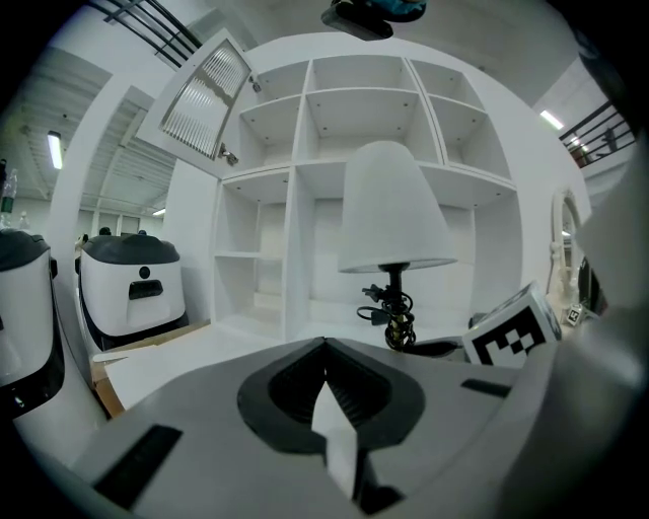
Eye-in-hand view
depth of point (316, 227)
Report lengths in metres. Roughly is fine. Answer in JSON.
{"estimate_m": 0.63}
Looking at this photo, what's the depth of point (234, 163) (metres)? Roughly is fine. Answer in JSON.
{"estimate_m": 0.47}
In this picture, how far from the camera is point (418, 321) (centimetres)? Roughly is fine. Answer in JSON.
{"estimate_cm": 53}
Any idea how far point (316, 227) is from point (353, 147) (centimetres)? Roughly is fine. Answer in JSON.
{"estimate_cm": 39}
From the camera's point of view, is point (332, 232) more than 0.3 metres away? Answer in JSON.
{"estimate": true}
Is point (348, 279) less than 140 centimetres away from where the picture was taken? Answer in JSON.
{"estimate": true}
